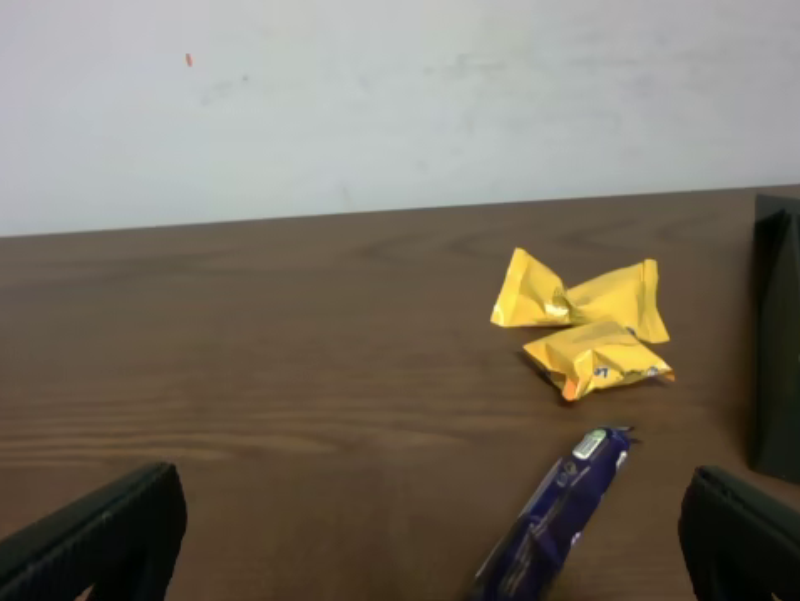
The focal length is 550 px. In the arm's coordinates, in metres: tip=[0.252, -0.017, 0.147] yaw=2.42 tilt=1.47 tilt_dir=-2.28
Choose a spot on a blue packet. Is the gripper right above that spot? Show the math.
Blue packet: pixel (558, 511)
Going straight down, the gripper lands: below the image
Offset right in the image ≈ 0.052 m
Offset up in the image ≈ 0.087 m
Image right, in the arm's axes = (cos(yaw), sin(yaw)) = (cos(2.42), sin(2.42)) = (-0.751, 0.661)
Image up, in the arm's axes = (-sin(yaw), cos(yaw)) = (-0.661, -0.751)
Move = offset right × image right + offset up × image up = 0.052 × (-0.751, 0.661) + 0.087 × (-0.661, -0.751) = (-0.097, -0.031) m
Target = tip + move = (0.252, -0.017) + (-0.097, -0.031) = (0.155, -0.048) m
Length of the move = √((-0.097)² + (-0.031)²) = 0.102 m
Lined up (within 0.02 m)? 0.102 ≥ 0.02, so no
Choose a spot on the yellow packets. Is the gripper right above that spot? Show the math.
Yellow packets: pixel (583, 302)
Going straight down, the gripper lands: below the image
Offset right in the image ≈ 0.105 m
Offset up in the image ≈ 0.264 m
Image right, in the arm's axes = (cos(yaw), sin(yaw)) = (cos(2.42), sin(2.42)) = (-0.751, 0.661)
Image up, in the arm's axes = (-sin(yaw), cos(yaw)) = (-0.661, -0.751)
Move = offset right × image right + offset up × image up = 0.105 × (-0.751, 0.661) + 0.264 × (-0.661, -0.751) = (-0.253, -0.129) m
Target = tip + move = (0.252, -0.017) + (-0.253, -0.129) = (-0.001, -0.146) m
Length of the move = √((-0.253)² + (-0.129)²) = 0.284 m
Lined up (within 0.02 m)? 0.284 ≥ 0.02, so no
